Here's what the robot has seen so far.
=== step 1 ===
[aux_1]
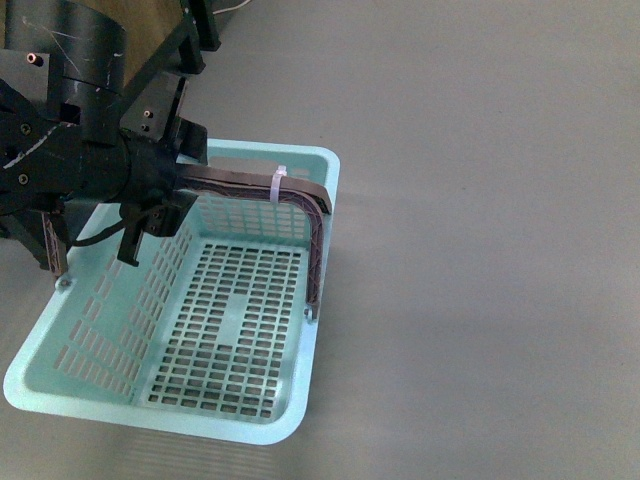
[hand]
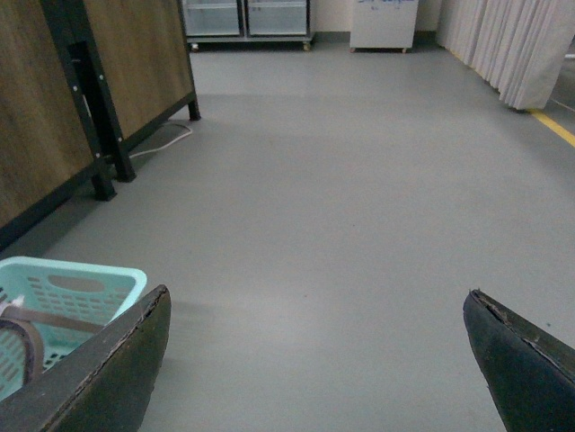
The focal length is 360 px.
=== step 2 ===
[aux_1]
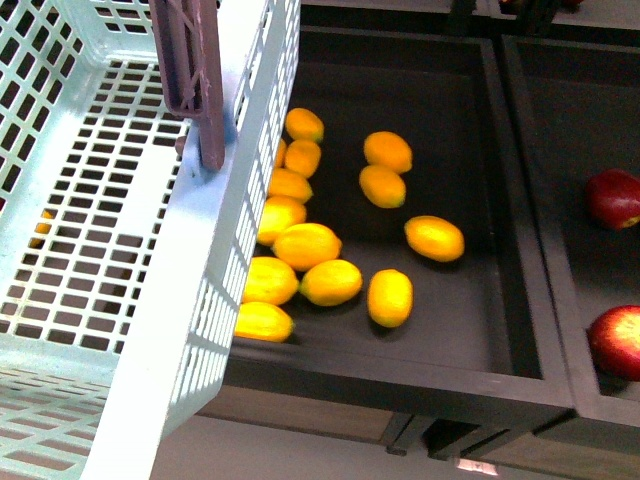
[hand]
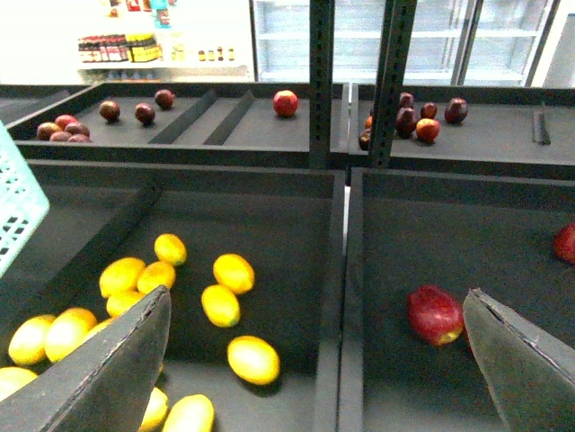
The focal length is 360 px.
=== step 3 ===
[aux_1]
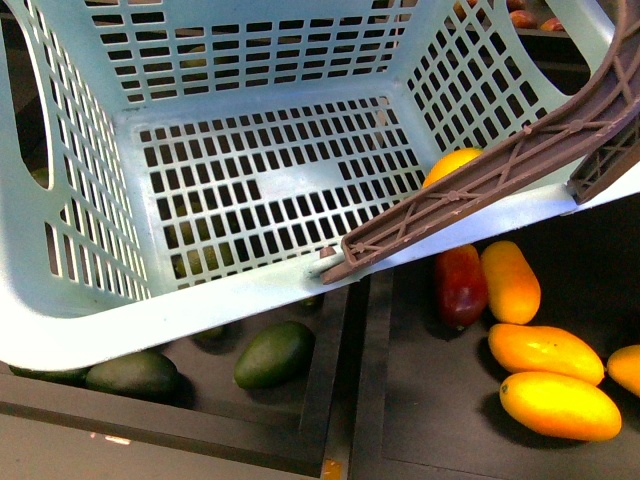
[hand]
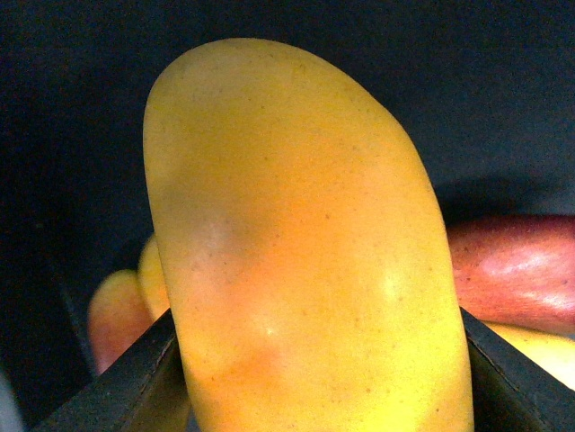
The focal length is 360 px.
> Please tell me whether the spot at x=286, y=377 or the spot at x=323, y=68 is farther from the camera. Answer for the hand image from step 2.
The spot at x=323, y=68.
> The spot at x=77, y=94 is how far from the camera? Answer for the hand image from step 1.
102.7 cm.
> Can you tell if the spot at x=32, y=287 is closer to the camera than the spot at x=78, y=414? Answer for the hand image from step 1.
Nope.
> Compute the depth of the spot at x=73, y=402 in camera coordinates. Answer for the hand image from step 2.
6.2 cm.
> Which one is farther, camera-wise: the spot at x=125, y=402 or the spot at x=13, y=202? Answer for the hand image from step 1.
The spot at x=13, y=202.
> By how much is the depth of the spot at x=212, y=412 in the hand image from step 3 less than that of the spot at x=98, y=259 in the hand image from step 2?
66.1 cm.
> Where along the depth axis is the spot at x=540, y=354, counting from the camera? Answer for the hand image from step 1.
7.3 cm.
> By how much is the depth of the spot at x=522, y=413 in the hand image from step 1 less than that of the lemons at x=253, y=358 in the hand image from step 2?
41.8 cm.
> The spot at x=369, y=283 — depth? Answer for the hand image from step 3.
6.2 cm.
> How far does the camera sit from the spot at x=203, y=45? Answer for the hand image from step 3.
7.9 cm.
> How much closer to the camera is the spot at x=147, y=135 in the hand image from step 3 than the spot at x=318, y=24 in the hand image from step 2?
64.7 cm.
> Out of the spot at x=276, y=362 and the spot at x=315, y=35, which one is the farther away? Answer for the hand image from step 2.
The spot at x=315, y=35.
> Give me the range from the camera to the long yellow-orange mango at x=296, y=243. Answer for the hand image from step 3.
6.2 cm.
